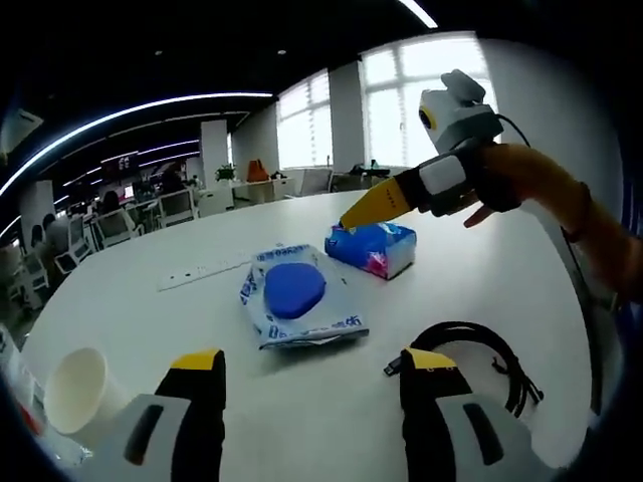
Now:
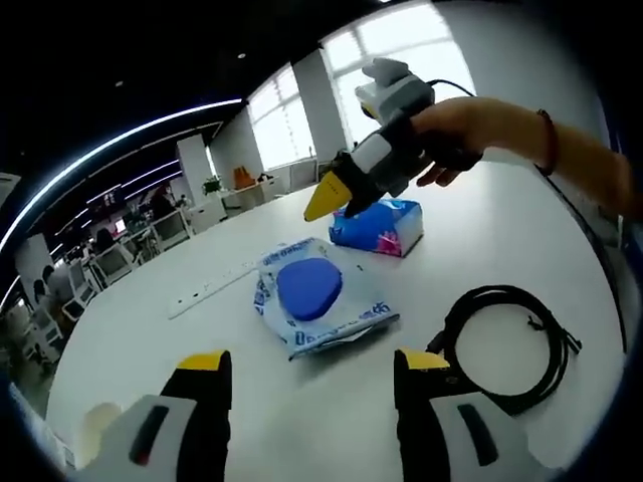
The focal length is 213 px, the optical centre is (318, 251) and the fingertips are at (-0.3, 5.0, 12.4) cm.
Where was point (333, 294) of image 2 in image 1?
[313, 300]
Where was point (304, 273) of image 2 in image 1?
[292, 275]
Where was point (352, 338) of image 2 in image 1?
[319, 342]
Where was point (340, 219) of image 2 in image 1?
[337, 232]
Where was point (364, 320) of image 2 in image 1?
[334, 329]
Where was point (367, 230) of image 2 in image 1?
[360, 247]
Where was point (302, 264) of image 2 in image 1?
[292, 267]
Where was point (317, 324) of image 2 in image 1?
[292, 323]
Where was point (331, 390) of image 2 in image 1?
[291, 383]
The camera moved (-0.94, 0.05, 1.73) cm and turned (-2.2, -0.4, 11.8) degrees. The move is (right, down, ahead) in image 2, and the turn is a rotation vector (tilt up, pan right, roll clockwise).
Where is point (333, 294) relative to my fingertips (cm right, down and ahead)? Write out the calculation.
In image 1: (313, 300)
Lens distortion: small
Corrected for the turn = (313, 300) rotated by (2.2, 0.4, -11.8) degrees = (324, 291)
Disparity in x = 324 - 333 = -9 px, too small to triangulate
Estimated depth ~ 22.3 cm
Right of the camera = (x - centre x) * depth / focal length = (333 - 318) * 22.3 / 213 = 1.6 cm
Down from the camera = (y - centre y) * depth / focal length = (294 - 251) * 22.3 / 213 = 4.5 cm
From the fingertips = (right, down, depth) - fingertips = (1.6, 4.5, 22.3) - (-0.3, 5.0, 12.4) = (1.9, -0.5, 9.9) cm
If I closed now, would that point be between the fingertips? no
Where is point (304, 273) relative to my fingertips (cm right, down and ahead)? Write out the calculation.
In image 1: (292, 275)
Lens distortion: small
Corrected for the turn = (292, 275) rotated by (2.2, 0.4, -11.8) degrees = (298, 271)
Disparity in x = 298 - 304 = -6 px, too small to triangulate
Estimated depth ~ 27.2 cm
Right of the camera = (x - centre x) * depth / focal length = (304 - 318) * 27.2 / 213 = -1.8 cm
Down from the camera = (y - centre y) * depth / focal length = (273 - 251) * 27.2 / 213 = 2.8 cm
From the fingertips = (right, down, depth) - fingertips = (-1.8, 2.8, 27.2) - (-0.3, 5.0, 12.4) = (-1.5, -2.2, 14.8) cm
If I closed now, would that point be between the fingertips? no
